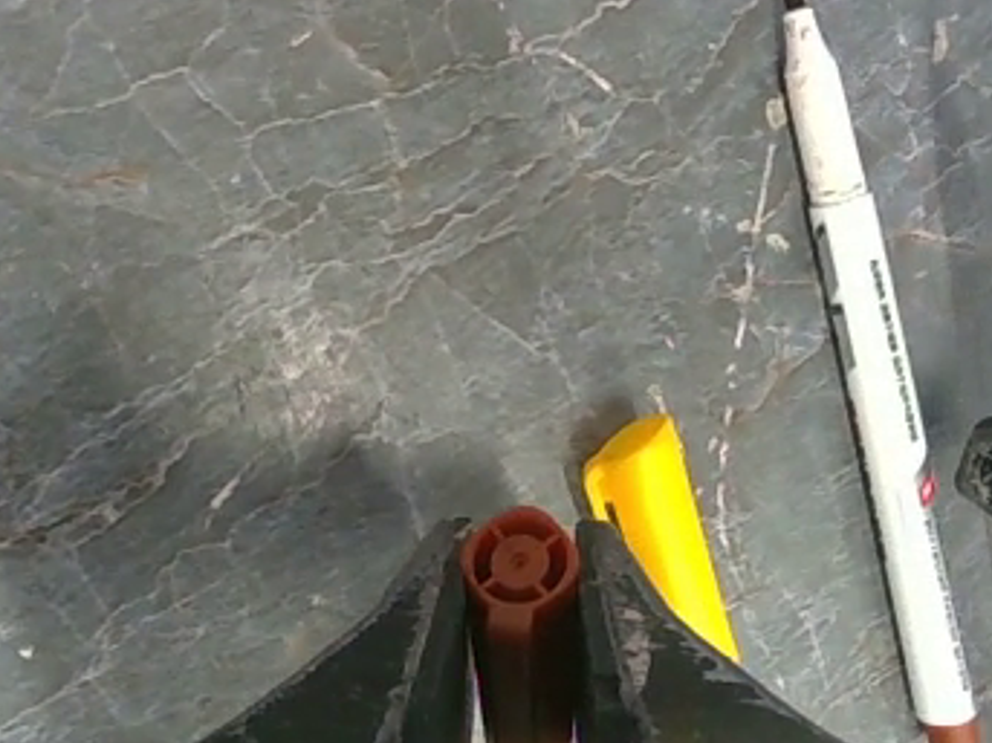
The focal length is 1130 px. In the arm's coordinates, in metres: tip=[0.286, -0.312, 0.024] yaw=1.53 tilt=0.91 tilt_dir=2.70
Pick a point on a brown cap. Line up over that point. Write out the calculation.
Brown cap: pixel (519, 562)
Spot straight below the gripper: (487, 531)
Offset right in the picture ≈ -0.014 m, ignoring height (the point only appears right of the landing spot because of the viewpoint)
Offset up in the picture ≈ 0.004 m
Picture right, in the arm's axes = (cos(yaw), sin(yaw)) = (cos(1.53), sin(1.53)) = (0.041, 0.999)
Picture up, in the arm's axes = (-sin(yaw), cos(yaw)) = (-0.999, 0.041)
Move = offset right × picture right + offset up × picture up = -0.014 × (0.041, 0.999) + 0.004 × (-0.999, 0.041) = (-0.005, -0.014) m
Target = tip + move = (0.286, -0.312) + (-0.005, -0.014) = (0.281, -0.326) m
Distance to move = √((-0.005)² + (-0.014)²) = 0.015 m
Lined up before moving (within 0.02 m)? 0.015 < 0.02, so yes
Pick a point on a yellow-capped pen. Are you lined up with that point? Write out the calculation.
Yellow-capped pen: pixel (634, 481)
Spot straight below the gripper: (487, 531)
Offset right in the picture ≈ 0.018 m
Offset up in the picture ≈ 0.007 m
Picture right, in the arm's axes = (cos(yaw), sin(yaw)) = (cos(1.53), sin(1.53)) = (0.041, 0.999)
Picture up, in the arm's axes = (-sin(yaw), cos(yaw)) = (-0.999, 0.041)
Move = offset right × picture right + offset up × picture up = 0.018 × (0.041, 0.999) + 0.007 × (-0.999, 0.041) = (-0.006, 0.018) m
Target = tip + move = (0.286, -0.312) + (-0.006, 0.018) = (0.280, -0.294) m
Distance to move = √((-0.006)² + 0.018²) = 0.019 m
Lined up (within 0.02 m)? 0.019 < 0.02, so yes
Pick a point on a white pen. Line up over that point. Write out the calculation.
White pen: pixel (843, 212)
Spot straight below the gripper: (487, 531)
Offset right in the picture ≈ 0.055 m
Offset up in the picture ≈ 0.046 m
Picture right, in the arm's axes = (cos(yaw), sin(yaw)) = (cos(1.53), sin(1.53)) = (0.041, 0.999)
Picture up, in the arm's axes = (-sin(yaw), cos(yaw)) = (-0.999, 0.041)
Move = offset right × picture right + offset up × picture up = 0.055 × (0.041, 0.999) + 0.046 × (-0.999, 0.041) = (-0.044, 0.057) m
Target = tip + move = (0.286, -0.312) + (-0.044, 0.057) = (0.242, -0.255) m
Distance to move = √((-0.044)² + 0.057²) = 0.072 m
Lined up before moving (within 0.02 m)? 0.072 ≥ 0.02, so no
